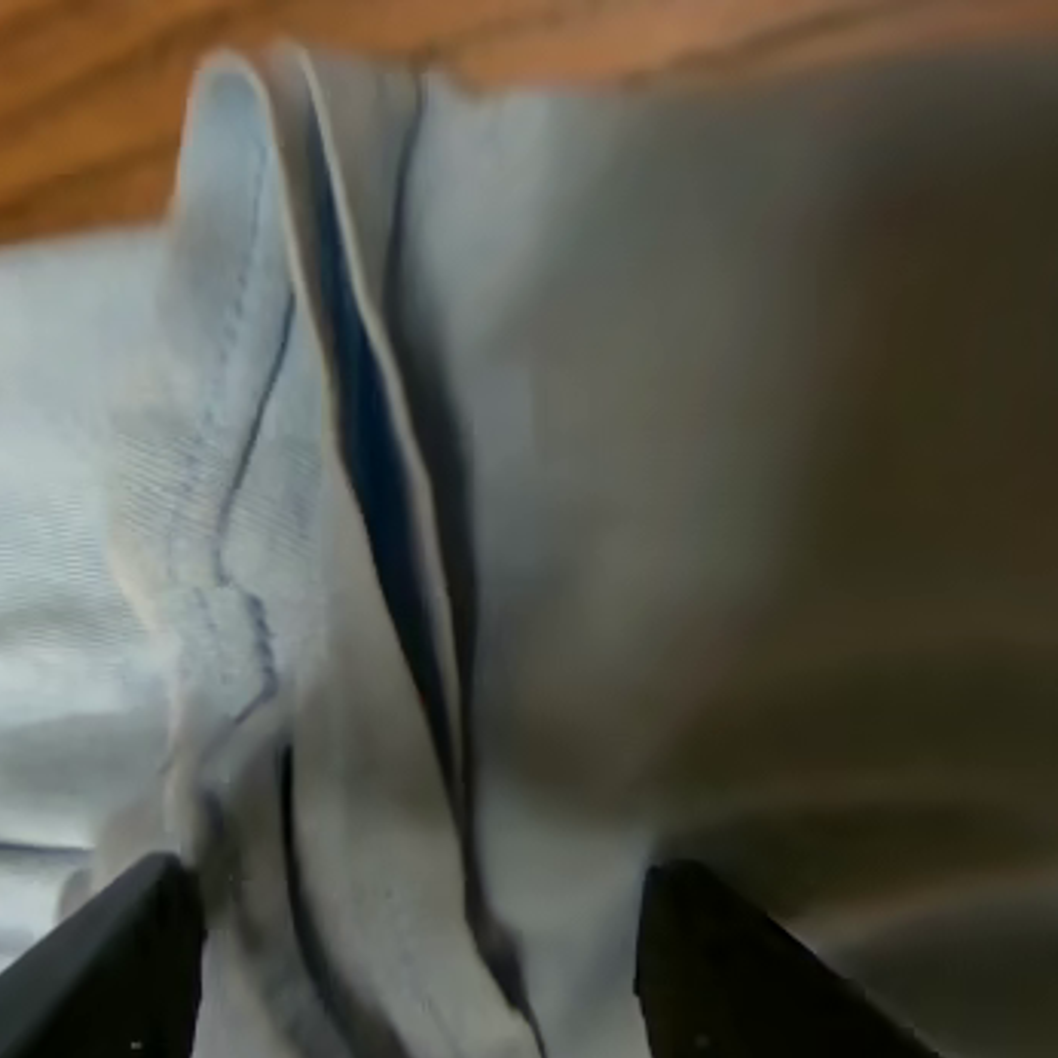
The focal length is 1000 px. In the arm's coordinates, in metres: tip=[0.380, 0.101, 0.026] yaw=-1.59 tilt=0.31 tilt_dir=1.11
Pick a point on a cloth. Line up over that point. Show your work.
Cloth: at (713, 475)
Going straight down, the gripper lands at: (462, 809)
Offset right in the picture ≈ 0.023 m
Offset up in the picture ≈ 0.037 m
Picture right, in the arm's axes = (cos(yaw), sin(yaw)) = (cos(-1.59), sin(-1.59)) = (-0.019, -1.000)
Picture up, in the arm's axes = (-sin(yaw), cos(yaw)) = (1.000, -0.019)
Move = offset right × picture right + offset up × picture up = 0.023 × (-0.019, -1.000) + 0.037 × (1.000, -0.019) = (0.037, -0.024) m
Target = tip + move = (0.380, 0.101) + (0.037, -0.024) = (0.417, 0.077) m
Distance to move = √(0.037² + (-0.024)²) = 0.044 m
Lined up to begin with (within 0.02 m)? 0.044 ≥ 0.02, so no
